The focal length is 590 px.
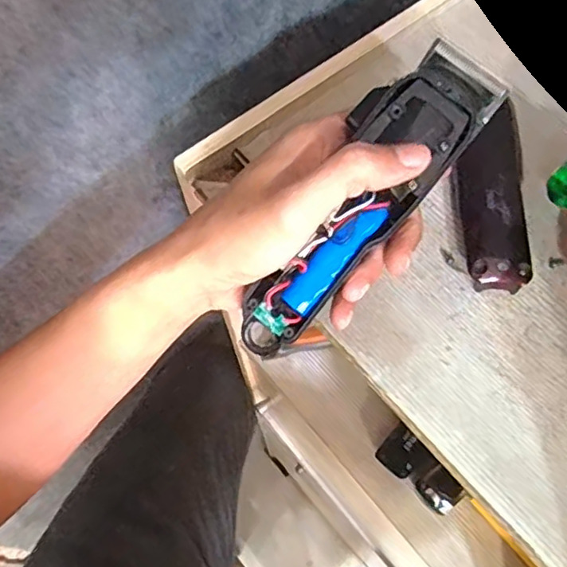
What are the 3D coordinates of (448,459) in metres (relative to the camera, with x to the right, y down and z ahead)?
(0.083, 0.088, 0.297)

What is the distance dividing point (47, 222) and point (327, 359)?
291 mm

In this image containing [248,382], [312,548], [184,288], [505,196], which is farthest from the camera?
[312,548]

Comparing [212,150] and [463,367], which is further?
[212,150]

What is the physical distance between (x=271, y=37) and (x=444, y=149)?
27.8 cm

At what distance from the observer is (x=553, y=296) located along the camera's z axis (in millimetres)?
326

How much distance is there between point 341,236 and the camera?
0.972ft

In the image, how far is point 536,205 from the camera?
0.35 m

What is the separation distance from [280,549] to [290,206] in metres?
1.01

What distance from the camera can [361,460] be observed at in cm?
55.9

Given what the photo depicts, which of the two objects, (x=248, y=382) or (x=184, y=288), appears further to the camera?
(x=248, y=382)

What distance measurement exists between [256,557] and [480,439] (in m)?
0.95

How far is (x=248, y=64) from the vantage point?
50.5 cm

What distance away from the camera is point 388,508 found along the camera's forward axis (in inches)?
21.17

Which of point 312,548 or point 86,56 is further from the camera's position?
point 312,548

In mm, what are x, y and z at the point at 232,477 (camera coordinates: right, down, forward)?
(-59, 228, 699)

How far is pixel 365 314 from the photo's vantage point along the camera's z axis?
1.076 ft

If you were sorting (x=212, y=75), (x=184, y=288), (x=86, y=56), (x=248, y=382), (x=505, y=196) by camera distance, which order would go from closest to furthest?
(x=184, y=288), (x=505, y=196), (x=86, y=56), (x=212, y=75), (x=248, y=382)

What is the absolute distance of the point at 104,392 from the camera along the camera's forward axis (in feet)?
1.08

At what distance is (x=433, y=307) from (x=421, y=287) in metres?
0.01

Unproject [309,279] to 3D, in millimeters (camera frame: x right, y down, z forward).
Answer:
(13, -2, 303)

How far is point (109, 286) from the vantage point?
30.3 cm

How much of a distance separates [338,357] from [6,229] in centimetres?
32.2
